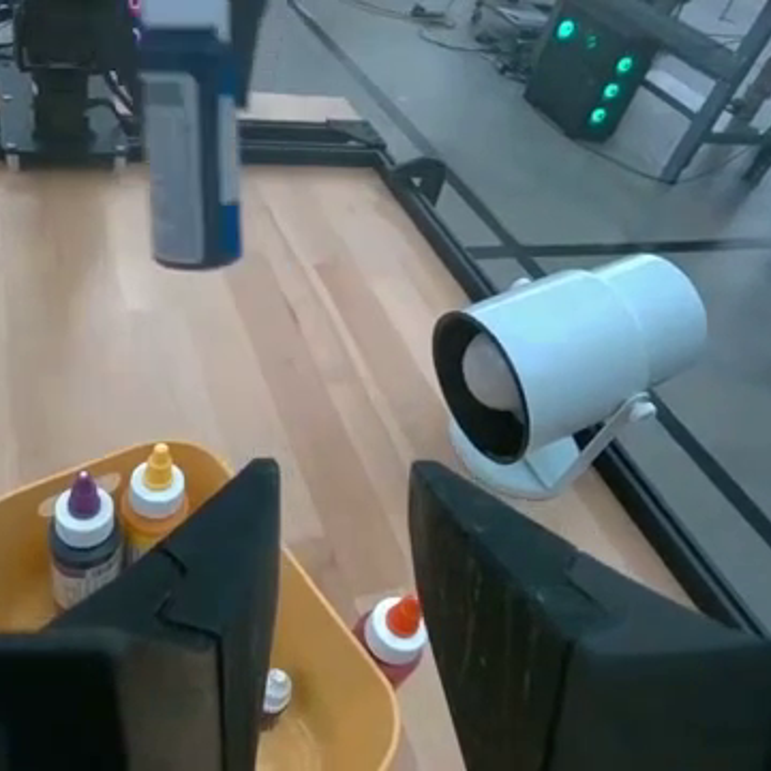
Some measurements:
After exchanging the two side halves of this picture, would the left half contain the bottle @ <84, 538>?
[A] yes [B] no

[B]

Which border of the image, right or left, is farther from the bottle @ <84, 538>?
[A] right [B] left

[A]

